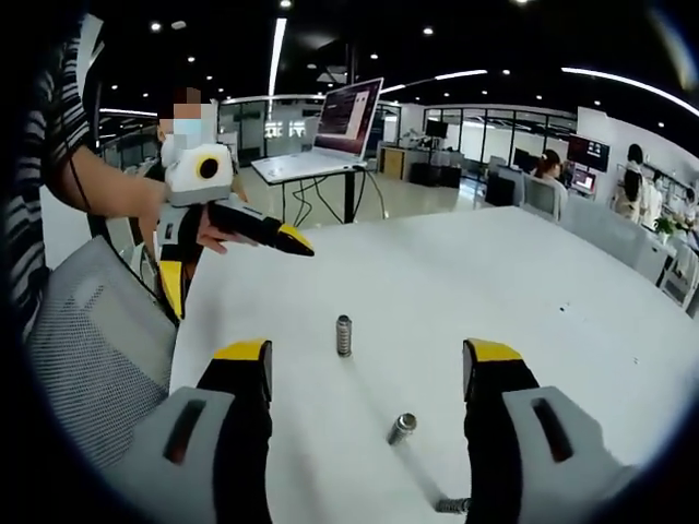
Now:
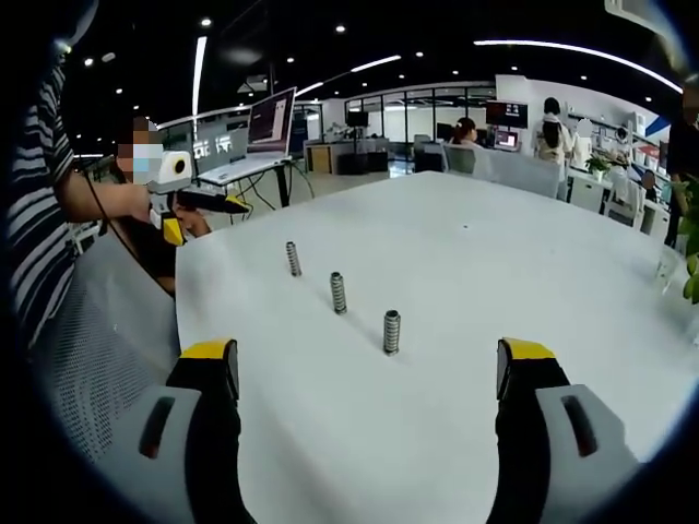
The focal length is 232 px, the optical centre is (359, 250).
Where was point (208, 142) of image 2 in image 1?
[281, 124]
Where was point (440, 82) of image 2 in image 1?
[522, 105]
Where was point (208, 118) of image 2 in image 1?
[284, 100]
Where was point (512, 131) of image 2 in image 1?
[591, 172]
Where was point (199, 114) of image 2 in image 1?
[275, 95]
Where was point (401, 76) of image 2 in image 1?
[484, 92]
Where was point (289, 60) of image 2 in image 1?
[373, 56]
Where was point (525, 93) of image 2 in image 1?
[605, 132]
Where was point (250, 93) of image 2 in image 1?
[330, 83]
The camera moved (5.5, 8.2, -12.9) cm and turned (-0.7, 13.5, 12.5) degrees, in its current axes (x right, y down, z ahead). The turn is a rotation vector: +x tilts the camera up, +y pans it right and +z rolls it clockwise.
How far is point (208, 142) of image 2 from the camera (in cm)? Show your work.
Same point in image 1: (281, 124)
Lens distortion: too large to triangulate
Depth ≈ 407.9 cm
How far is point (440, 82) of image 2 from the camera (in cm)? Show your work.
Same point in image 1: (522, 105)
Lens distortion: too large to triangulate
Depth ≈ 435.2 cm
